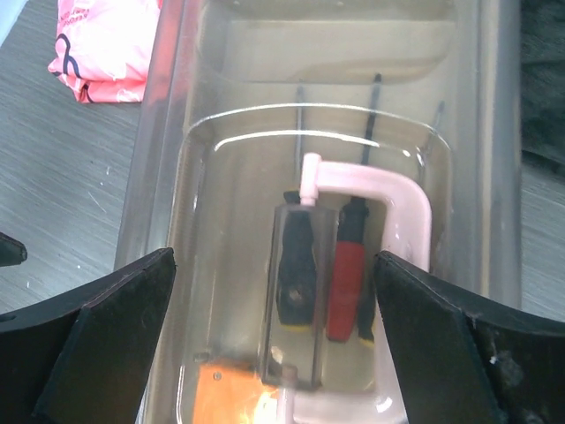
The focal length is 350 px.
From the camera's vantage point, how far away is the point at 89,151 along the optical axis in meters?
0.425

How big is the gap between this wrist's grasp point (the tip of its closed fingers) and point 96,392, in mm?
80

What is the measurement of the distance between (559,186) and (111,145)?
48.9cm

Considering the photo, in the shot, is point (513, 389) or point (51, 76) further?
point (51, 76)

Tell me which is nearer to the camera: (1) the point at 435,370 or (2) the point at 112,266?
(1) the point at 435,370

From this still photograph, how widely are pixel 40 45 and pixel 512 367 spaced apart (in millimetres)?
596

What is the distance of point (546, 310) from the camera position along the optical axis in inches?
12.63

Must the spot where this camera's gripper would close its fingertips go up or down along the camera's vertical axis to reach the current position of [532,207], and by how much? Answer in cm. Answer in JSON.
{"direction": "up", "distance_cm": 2.7}

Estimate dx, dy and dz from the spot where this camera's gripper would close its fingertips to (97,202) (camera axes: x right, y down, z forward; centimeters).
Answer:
(-21.4, -3.4, 26.3)

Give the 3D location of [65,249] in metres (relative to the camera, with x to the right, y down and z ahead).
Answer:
(-0.253, 0.040, 0.410)

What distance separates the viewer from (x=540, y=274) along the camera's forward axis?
32.6 centimetres

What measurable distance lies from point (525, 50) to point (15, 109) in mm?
554

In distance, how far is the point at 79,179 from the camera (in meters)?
0.422

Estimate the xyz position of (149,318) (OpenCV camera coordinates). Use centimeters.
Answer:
(-4.6, 3.6, 12.3)

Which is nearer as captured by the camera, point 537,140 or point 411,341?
point 411,341

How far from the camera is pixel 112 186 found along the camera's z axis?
0.413 metres

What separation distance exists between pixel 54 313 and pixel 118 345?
0.086 ft

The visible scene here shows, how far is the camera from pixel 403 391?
116 mm

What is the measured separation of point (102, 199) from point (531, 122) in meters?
0.428

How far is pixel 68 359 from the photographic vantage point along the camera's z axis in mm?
76

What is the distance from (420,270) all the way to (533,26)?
0.178 m

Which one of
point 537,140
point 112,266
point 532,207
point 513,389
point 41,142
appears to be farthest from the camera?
point 41,142

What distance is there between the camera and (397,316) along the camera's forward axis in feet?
0.396

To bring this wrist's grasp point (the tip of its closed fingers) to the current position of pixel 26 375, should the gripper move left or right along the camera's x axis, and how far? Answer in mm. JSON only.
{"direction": "left", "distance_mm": 45}

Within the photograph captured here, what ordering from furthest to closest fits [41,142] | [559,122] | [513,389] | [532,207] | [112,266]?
[41,142]
[112,266]
[532,207]
[559,122]
[513,389]

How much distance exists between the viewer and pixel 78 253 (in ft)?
1.334

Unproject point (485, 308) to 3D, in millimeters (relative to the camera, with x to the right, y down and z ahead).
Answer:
(50, 22, 83)
